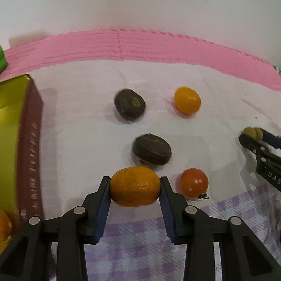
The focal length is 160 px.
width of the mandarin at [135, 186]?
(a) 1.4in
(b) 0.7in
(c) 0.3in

a

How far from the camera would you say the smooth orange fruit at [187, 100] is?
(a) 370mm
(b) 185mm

b

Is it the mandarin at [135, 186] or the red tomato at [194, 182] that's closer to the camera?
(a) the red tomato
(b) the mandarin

b

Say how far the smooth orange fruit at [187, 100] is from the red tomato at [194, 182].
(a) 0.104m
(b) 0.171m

a

